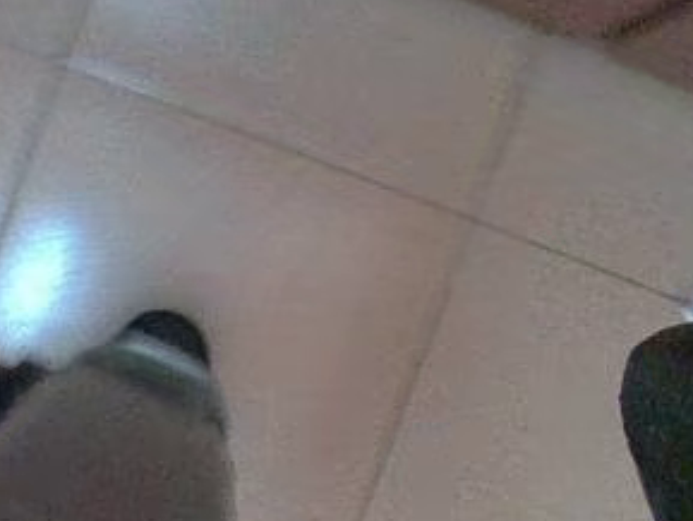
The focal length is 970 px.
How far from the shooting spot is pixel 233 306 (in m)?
0.652

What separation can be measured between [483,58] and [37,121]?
0.306 metres

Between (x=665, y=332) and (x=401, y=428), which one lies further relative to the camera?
(x=401, y=428)

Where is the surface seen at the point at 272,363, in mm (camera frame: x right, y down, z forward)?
(-52, 70, 657)

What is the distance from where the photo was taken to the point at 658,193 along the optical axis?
71.2cm

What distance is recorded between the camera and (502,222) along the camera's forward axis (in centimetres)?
69.0

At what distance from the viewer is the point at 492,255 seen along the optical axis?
2.262ft

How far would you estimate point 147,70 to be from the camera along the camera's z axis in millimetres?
636

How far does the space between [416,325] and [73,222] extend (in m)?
0.246

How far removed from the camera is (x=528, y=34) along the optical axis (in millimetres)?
686

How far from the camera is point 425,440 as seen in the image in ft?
2.238

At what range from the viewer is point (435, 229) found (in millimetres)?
680

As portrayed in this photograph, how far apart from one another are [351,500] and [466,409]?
0.338 ft

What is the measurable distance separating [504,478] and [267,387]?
183mm

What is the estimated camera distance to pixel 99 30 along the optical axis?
0.628 metres

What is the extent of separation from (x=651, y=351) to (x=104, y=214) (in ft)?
1.856

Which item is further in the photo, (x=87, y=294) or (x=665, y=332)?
(x=87, y=294)

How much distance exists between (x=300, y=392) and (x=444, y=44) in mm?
258

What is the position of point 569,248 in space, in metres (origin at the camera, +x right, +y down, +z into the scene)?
(0.154, -0.008, 0.701)

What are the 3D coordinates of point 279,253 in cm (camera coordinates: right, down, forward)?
(-4.7, -0.5, 65.8)
